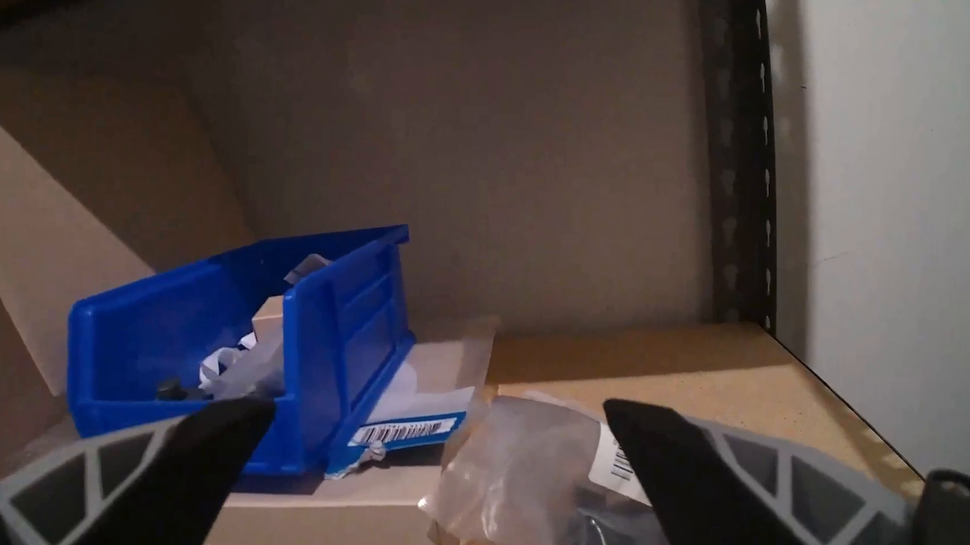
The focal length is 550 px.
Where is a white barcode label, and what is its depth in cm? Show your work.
Pixel: (441, 424)
Edge pixels: (350, 440), (458, 425)
Span in the image = √((458 − 350)² + (440 − 425)²) = 109 px
Physical span ≈ 4.8 cm
Distance = focal length × physical span ÷ span in the image = 550 × 4.8 ÷ 109 = 24.2 cm
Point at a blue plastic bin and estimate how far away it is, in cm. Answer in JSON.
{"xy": [136, 335], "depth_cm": 23.8}
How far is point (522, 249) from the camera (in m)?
0.462
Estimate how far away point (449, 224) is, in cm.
46.7
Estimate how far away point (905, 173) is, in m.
0.397
